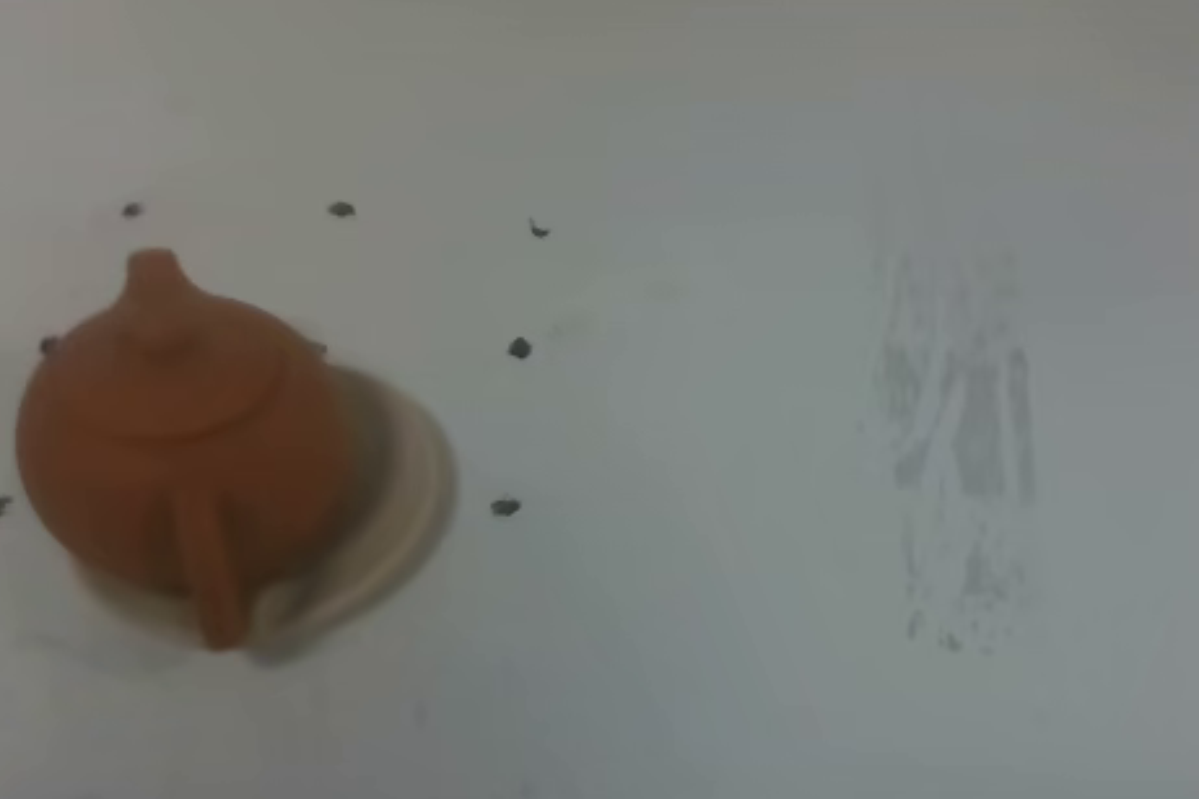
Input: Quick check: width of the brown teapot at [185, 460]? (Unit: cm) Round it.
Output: 9 centimetres
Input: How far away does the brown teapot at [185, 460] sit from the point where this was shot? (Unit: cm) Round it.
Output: 41 centimetres
